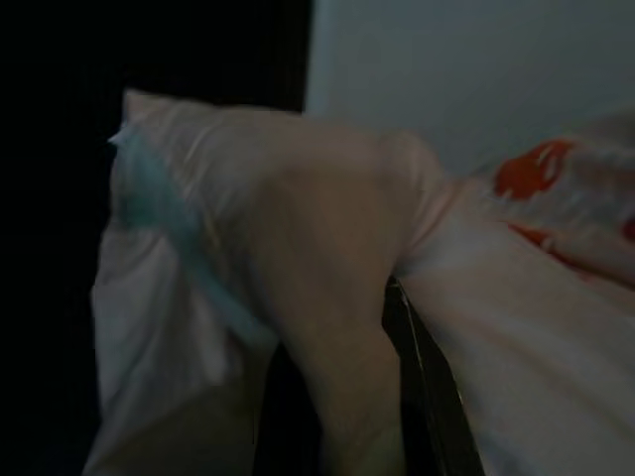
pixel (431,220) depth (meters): 0.109
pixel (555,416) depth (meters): 0.081
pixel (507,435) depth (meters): 0.077
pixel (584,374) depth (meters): 0.088
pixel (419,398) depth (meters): 0.065
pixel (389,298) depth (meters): 0.075
